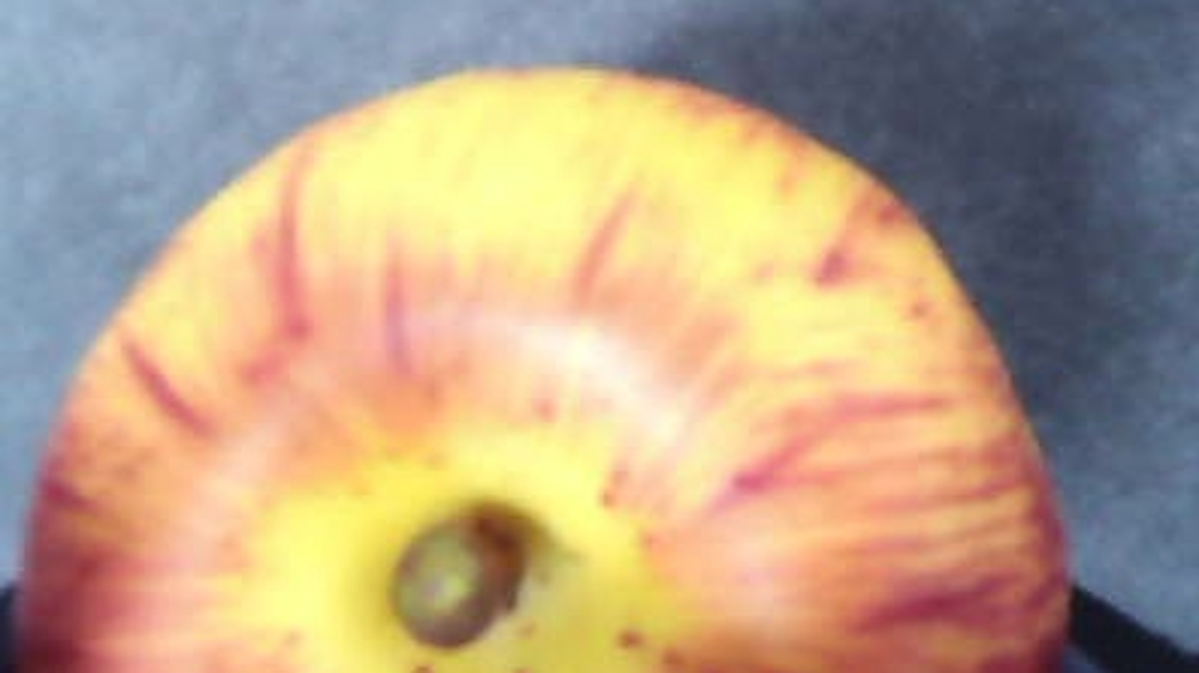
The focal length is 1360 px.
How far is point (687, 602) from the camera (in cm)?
8.2
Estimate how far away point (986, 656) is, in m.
0.08
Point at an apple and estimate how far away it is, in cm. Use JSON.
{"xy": [548, 502], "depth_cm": 8.3}
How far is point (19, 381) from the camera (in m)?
0.14
